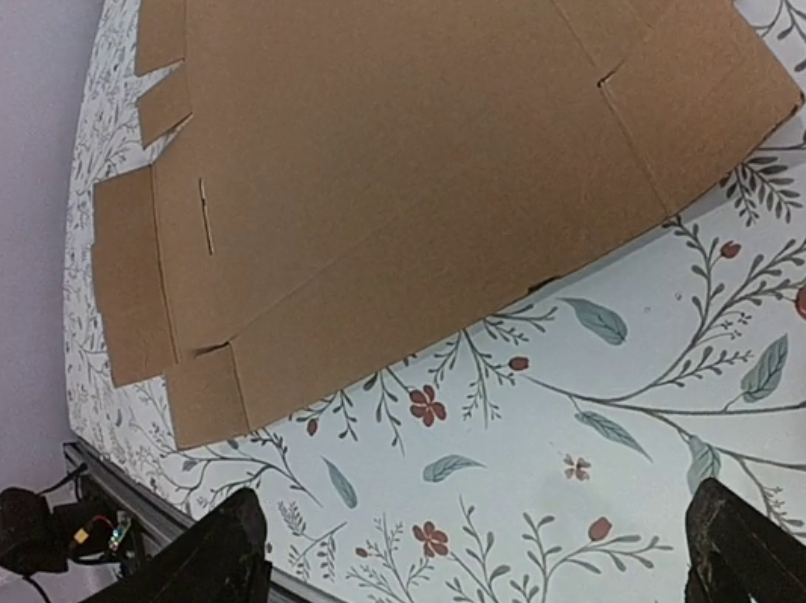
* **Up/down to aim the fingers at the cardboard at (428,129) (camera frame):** up
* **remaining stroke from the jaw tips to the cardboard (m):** 0.16
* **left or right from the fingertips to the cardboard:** left
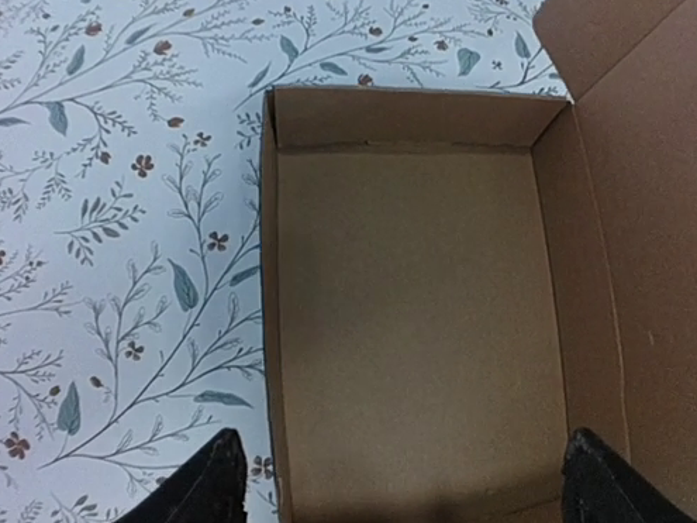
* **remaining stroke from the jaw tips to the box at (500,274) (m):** 0.20
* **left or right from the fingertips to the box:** right
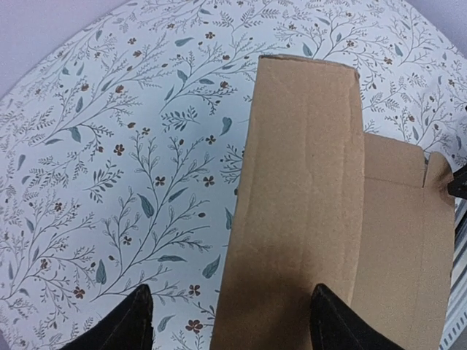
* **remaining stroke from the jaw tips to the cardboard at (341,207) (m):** 0.03
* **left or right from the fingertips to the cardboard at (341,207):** right
